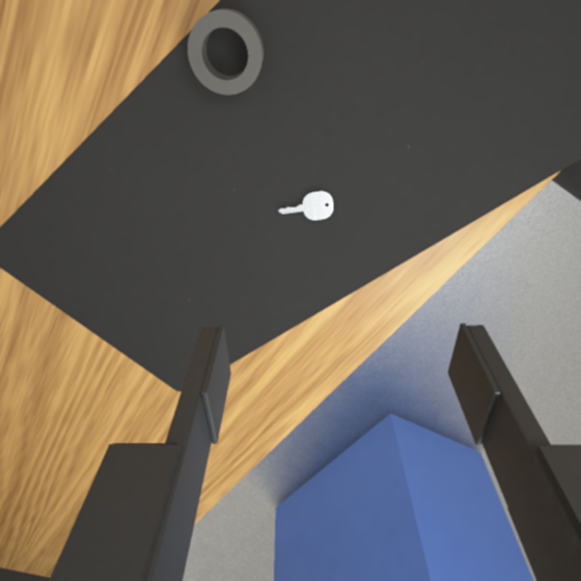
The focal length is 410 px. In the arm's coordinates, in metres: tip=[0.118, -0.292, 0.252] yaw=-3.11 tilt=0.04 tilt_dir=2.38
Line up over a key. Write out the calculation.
Key: at (313, 205)
Spot straight below the gripper: (308, 128)
Offset right in the picture ≈ 0.005 m
Offset up in the picture ≈ -0.066 m
Picture right, in the arm's axes = (cos(yaw), sin(yaw)) = (cos(-3.11), sin(-3.11)) = (-1.000, -0.032)
Picture up, in the arm's axes = (-sin(yaw), cos(yaw)) = (0.032, -1.000)
Move = offset right × picture right + offset up × picture up = 0.005 × (-1.000, -0.032) + (-0.066) × (0.032, -1.000) = (-0.007, 0.066) m
Goal = tip + move = (0.118, -0.292) + (-0.007, 0.066) = (0.111, -0.226) m
Length of the move = √((-0.007)² + 0.066²) = 0.066 m
Already lined up (within 0.02 m)? 0.066 ≥ 0.02, so no
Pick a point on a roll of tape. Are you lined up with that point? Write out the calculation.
Roll of tape: at (202, 59)
Spot straight below the gripper: (308, 128)
Offset right in the picture ≈ -0.073 m
Offset up in the picture ≈ 0.053 m
Picture right, in the arm's axes = (cos(yaw), sin(yaw)) = (cos(-3.11), sin(-3.11)) = (-1.000, -0.032)
Picture up, in the arm's axes = (-sin(yaw), cos(yaw)) = (0.032, -1.000)
Move = offset right × picture right + offset up × picture up = -0.073 × (-1.000, -0.032) + 0.053 × (0.032, -1.000) = (0.075, -0.051) m
Goal = tip + move = (0.118, -0.292) + (0.075, -0.051) = (0.193, -0.343) m
Length of the move = √(0.075² + (-0.051)²) = 0.091 m
Lined up (within 0.02 m)? 0.091 ≥ 0.02, so no
